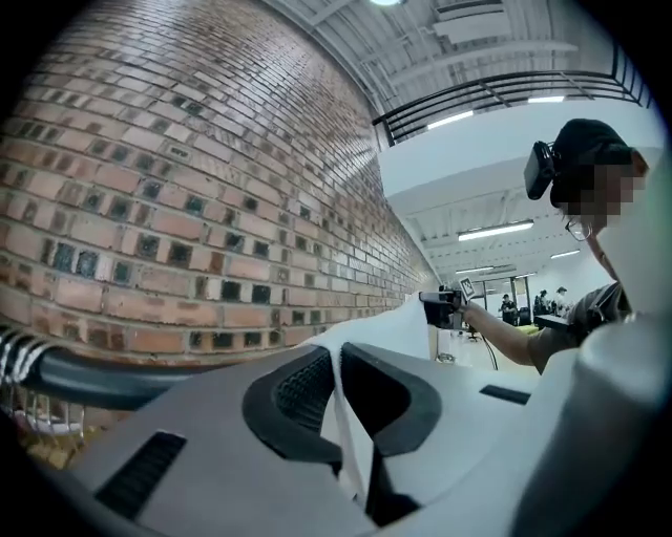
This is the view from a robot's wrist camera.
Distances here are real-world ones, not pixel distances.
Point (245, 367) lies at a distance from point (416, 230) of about 123.0 inches.
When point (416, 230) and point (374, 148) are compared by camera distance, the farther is point (416, 230).
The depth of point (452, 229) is 101.7 inches.
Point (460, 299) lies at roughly 14.8 inches from the camera.
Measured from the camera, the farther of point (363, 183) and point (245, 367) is point (363, 183).
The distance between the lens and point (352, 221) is 31.9 inches.
